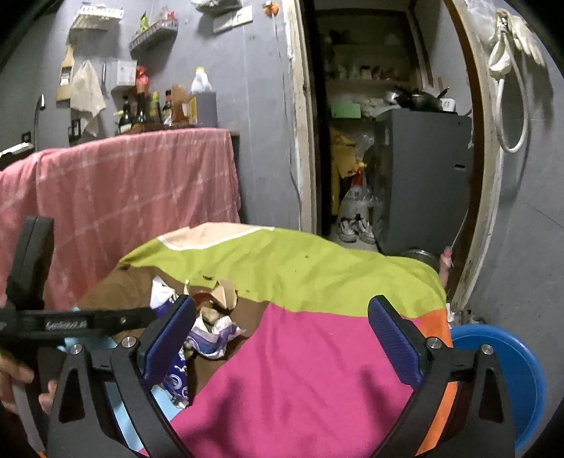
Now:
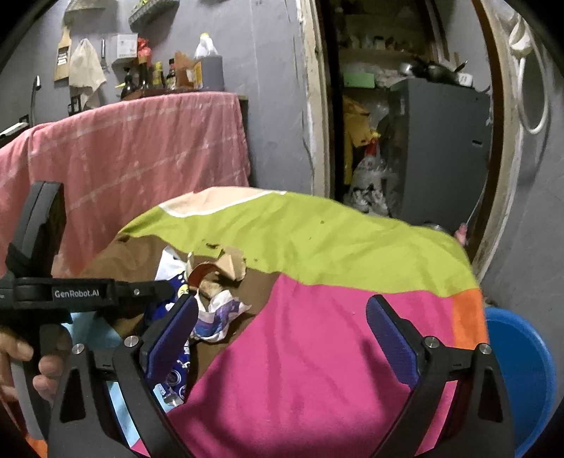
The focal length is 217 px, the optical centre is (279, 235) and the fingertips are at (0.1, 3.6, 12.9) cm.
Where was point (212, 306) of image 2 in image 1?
[215, 328]
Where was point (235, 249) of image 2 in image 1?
[228, 281]
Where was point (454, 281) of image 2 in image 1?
[423, 303]
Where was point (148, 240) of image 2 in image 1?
[148, 270]
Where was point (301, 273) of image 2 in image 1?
[287, 301]
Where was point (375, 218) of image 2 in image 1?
[355, 251]
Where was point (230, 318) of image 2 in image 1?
[228, 339]
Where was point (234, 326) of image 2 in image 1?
[232, 346]
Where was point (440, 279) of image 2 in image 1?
[409, 302]
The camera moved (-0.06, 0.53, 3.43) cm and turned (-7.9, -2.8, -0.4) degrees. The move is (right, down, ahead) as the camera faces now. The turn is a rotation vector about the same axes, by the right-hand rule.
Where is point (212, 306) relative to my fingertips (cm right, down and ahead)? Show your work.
In image 1: (215, 328)
Lens distortion: too large to triangulate
Depth ≈ 14.2 cm
Right of the camera ≈ -4.7 cm
Down from the camera ≈ 5.0 cm
Offset = (right, down, depth) − fingertips = (-4.7, 5.0, 14.2) − (0.1, 3.6, 12.9) = (-4.8, 1.4, 1.3) cm
Is that point where the fingertips would close? maybe
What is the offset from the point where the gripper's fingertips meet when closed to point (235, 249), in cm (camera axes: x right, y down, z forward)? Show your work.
In image 1: (228, 281)
Lens distortion: small
Corrected for the turn = (228, 281) rotated by (7.9, 2.8, 0.4) degrees = (240, 250)
Shift in x = 240 − 235 = 5 px, too small to triangulate
Depth ≈ 22.9 cm
Right of the camera = (x − centre x) × depth ÷ focal length = (235 − 279) × 22.9 ÷ 217 = -4.6 cm
Down from the camera = (y − centre y) × depth ÷ focal length = (249 − 235) × 22.9 ÷ 217 = 1.5 cm
Offset = (right, down, depth) − fingertips = (-4.6, 1.5, 22.9) − (0.1, 3.6, 12.9) = (-4.7, -2.1, 10.0) cm
Is that point where the fingertips would close? no
